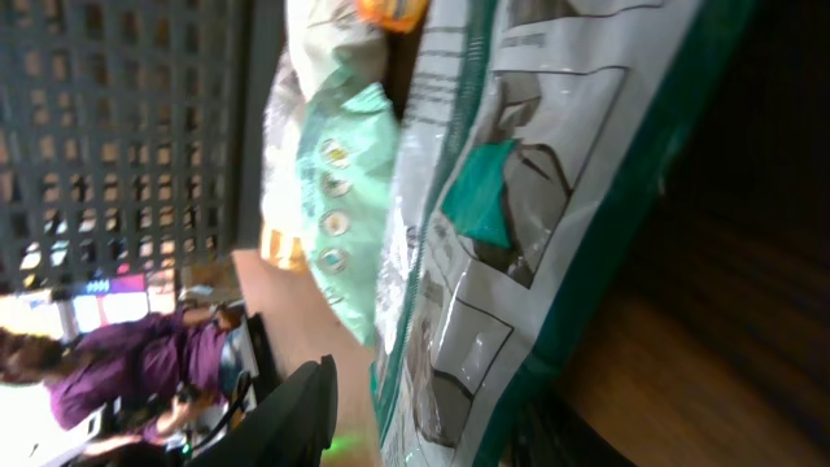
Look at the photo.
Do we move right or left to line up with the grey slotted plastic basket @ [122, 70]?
left

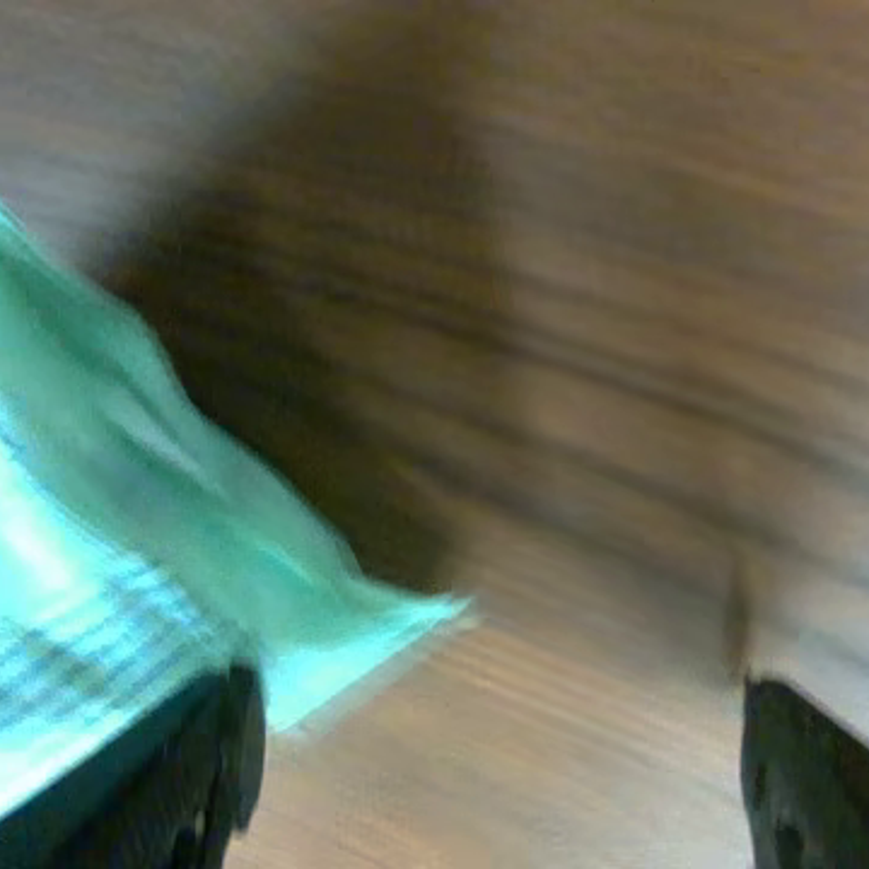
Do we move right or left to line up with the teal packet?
left

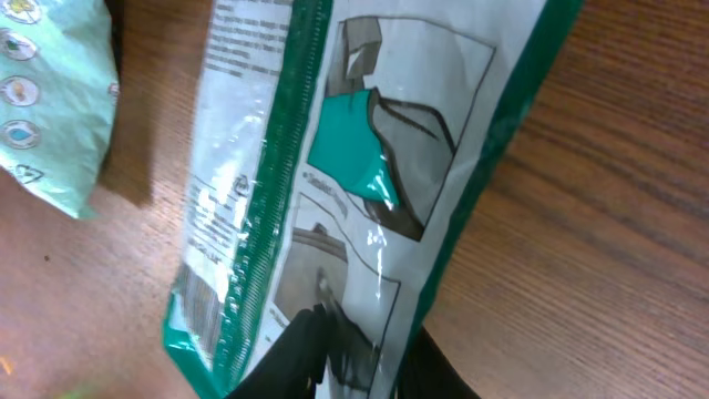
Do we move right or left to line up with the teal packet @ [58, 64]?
left

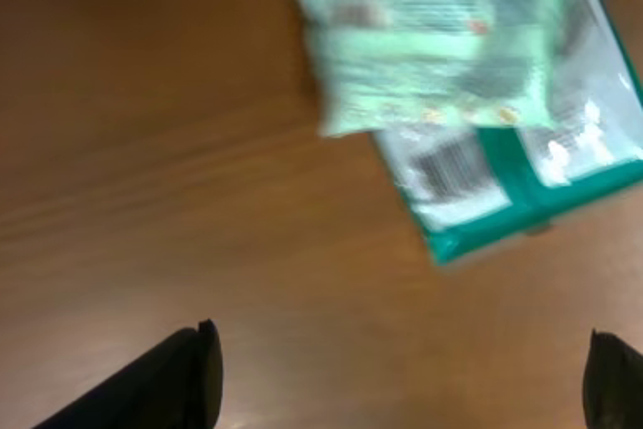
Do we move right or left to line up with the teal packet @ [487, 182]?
right

